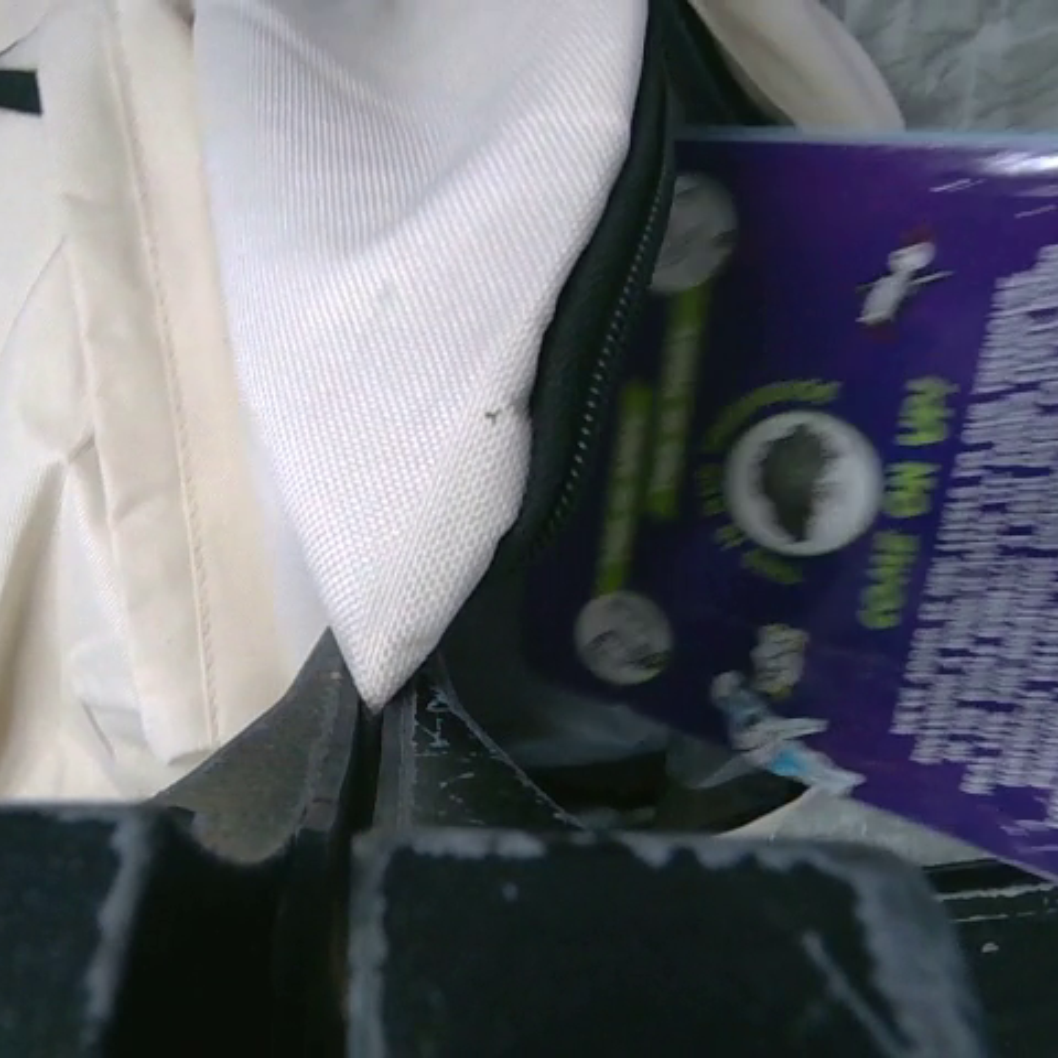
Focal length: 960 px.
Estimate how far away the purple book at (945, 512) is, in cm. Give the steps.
Actual span ≈ 12.8 cm
Edge pixels: (945, 139), (945, 829)
Span in the image = 829 - 139 = 690 px
Distance = focal length · actual span / span in the image = 960 · 12.8 / 690 = 17.8 cm
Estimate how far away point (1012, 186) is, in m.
0.154
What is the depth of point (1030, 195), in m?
0.153
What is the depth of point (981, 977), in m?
0.322
